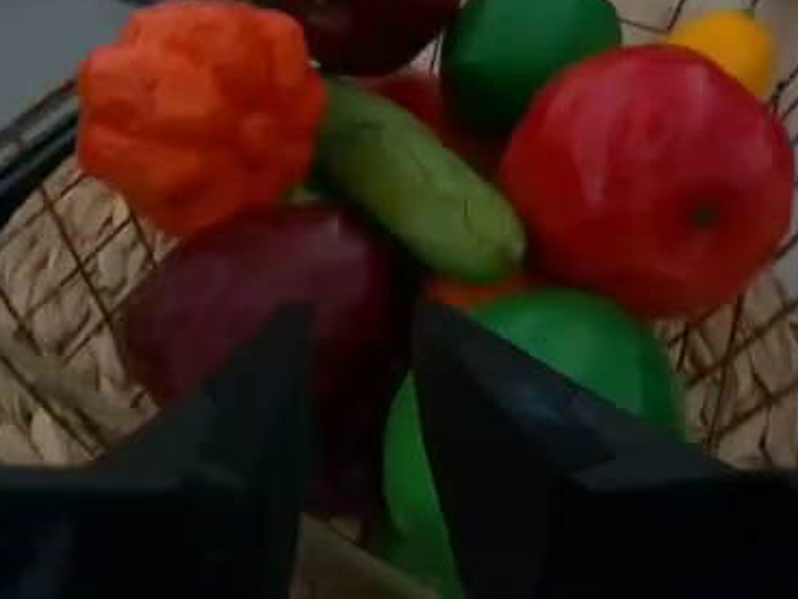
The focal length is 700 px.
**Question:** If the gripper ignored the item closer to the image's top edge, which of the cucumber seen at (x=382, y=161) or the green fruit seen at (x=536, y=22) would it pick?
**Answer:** the cucumber

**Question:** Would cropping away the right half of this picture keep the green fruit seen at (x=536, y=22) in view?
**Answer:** no

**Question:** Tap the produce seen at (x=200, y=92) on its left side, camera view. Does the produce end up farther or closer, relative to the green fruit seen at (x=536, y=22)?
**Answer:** closer

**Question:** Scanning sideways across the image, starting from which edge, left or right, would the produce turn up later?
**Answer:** right

